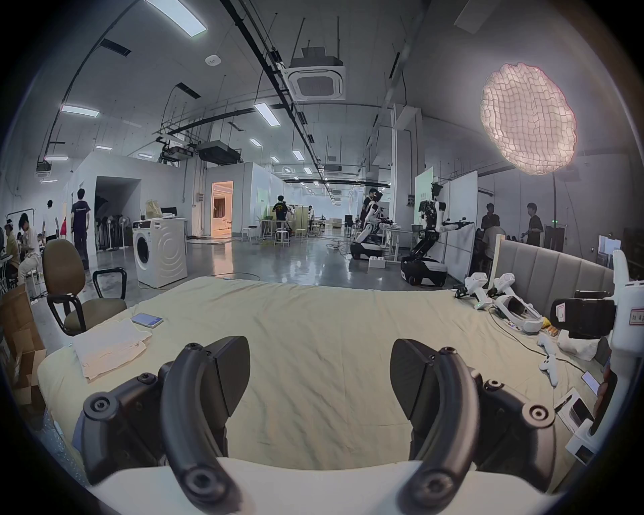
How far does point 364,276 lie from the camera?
2.98 meters

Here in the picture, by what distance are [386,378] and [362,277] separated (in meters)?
2.59

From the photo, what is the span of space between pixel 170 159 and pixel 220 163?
6.590 ft

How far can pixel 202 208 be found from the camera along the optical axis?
20.529ft

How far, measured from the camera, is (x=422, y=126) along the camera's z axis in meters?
4.85

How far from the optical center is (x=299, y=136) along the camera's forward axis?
5.91 m

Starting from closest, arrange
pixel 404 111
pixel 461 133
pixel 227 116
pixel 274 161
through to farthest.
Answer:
pixel 404 111 < pixel 227 116 < pixel 461 133 < pixel 274 161

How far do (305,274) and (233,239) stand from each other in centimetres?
424.3

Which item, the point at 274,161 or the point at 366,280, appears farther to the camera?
the point at 274,161

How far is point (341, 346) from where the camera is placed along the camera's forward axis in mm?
520

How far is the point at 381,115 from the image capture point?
14.910 feet

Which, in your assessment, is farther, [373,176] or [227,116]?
[373,176]

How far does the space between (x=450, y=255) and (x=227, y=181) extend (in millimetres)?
7279

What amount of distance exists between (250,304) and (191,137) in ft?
23.66

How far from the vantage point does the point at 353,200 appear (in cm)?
656.4

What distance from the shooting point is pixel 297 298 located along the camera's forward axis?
33.28 inches

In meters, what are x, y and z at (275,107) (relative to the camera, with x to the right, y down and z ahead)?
(-1.103, -3.537, 3.466)

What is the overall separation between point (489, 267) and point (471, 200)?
1332 mm

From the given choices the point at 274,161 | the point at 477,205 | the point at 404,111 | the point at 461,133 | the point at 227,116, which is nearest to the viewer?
the point at 477,205

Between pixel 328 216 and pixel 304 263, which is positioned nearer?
pixel 304 263

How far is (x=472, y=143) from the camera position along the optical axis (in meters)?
4.79

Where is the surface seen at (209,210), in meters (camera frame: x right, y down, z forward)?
(-4.323, -1.848, 6.311)

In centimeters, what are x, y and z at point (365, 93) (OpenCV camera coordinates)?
(119.4, -463.3, 392.8)
